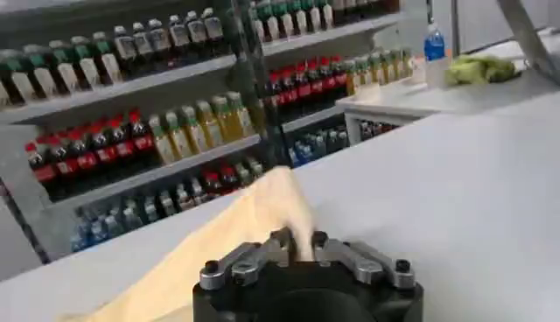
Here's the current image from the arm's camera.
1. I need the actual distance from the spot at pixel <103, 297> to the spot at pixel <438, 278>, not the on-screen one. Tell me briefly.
It comes to 37.2 centimeters.
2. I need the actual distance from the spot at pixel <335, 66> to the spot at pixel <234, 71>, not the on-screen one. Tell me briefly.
It comes to 49.7 centimeters.
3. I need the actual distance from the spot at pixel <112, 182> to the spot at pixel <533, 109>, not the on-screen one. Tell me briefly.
It comes to 130.9 centimeters.
